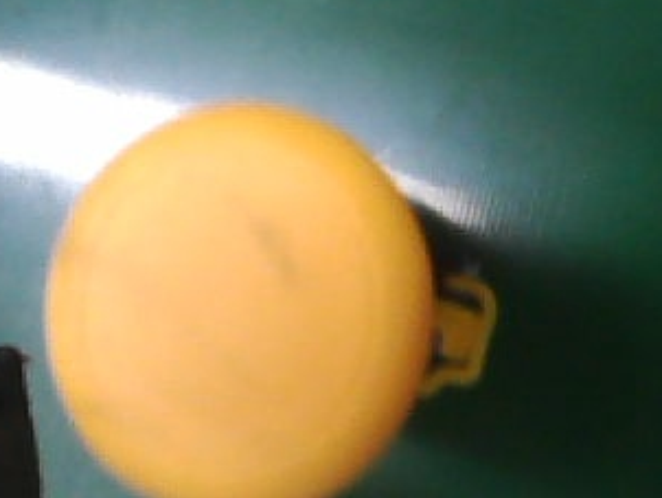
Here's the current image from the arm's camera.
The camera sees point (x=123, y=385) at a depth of 110 millimetres.
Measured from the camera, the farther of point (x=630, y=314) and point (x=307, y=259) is point (x=630, y=314).
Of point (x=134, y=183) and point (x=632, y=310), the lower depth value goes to point (x=134, y=183).
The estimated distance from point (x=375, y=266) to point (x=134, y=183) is 27 millimetres.
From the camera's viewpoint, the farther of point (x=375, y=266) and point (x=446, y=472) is point (x=446, y=472).
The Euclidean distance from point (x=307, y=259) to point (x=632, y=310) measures 77 millimetres.
